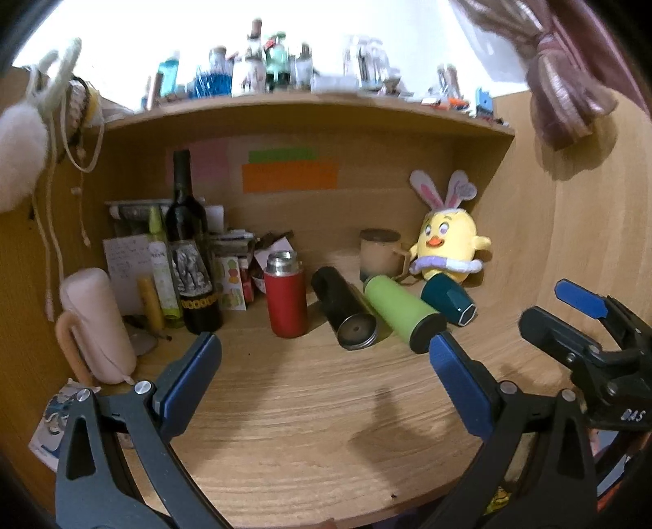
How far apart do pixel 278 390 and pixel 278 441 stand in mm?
75

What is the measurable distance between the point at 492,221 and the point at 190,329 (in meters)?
0.646

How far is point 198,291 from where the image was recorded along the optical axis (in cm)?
34.9

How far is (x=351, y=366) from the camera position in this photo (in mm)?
315

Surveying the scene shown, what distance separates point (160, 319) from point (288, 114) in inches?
16.02

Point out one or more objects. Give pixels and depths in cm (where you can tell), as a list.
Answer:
- pink cup (98, 325)
- red flask (285, 299): 35.2 cm
- wine bottle (189, 248): 32.6 cm
- yellow chick toy (448, 244): 48.6 cm
- cluttered shelf (306, 106): 29.8 cm
- tan mug (381, 256): 51.5 cm

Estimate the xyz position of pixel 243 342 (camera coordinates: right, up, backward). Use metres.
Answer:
(-0.129, -0.123, -0.364)

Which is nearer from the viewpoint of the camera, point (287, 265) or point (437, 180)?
point (287, 265)

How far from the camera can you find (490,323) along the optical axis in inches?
14.99

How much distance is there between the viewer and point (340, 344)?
341 millimetres

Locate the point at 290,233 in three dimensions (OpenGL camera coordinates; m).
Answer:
(-0.073, 0.062, -0.509)

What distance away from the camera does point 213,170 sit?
0.475 m

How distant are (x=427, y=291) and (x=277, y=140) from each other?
0.425 meters

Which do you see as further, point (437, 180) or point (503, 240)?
point (437, 180)

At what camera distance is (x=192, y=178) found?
0.469 meters

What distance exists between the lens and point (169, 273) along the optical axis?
354 mm

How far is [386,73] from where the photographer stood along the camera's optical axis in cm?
43.4
